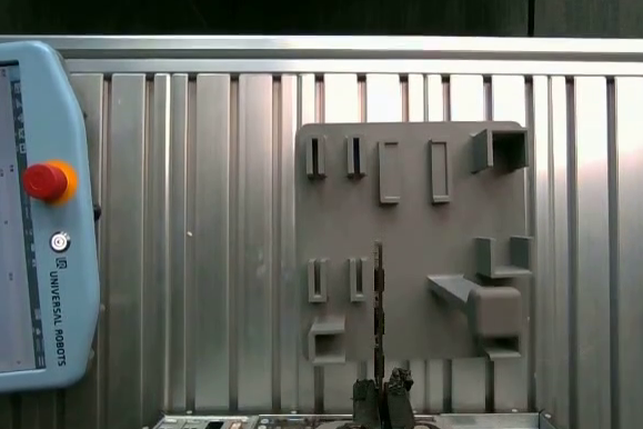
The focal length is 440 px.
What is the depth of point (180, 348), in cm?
40.3
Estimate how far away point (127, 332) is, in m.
0.402
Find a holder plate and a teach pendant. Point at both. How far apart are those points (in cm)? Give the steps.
Holder plate: pixel (419, 199), depth ≈ 40.3 cm
Teach pendant: pixel (30, 211), depth ≈ 36.7 cm
Difference in the image plane ≈ 33.3 cm
Depth difference = 40.3 − 36.7 = 3.6 cm
Total distance = √(difference in the image plane² + depth difference²) = √(33.3² + 3.6²) = 33.5 cm
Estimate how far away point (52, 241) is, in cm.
36.3
